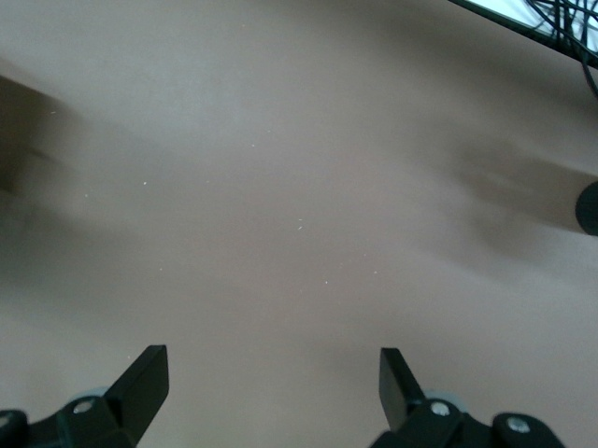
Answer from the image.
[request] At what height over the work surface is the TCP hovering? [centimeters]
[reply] Around 44.8 cm.
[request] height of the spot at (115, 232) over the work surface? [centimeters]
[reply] Around 0.0 cm.
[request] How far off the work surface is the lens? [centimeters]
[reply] Around 60.5 cm.
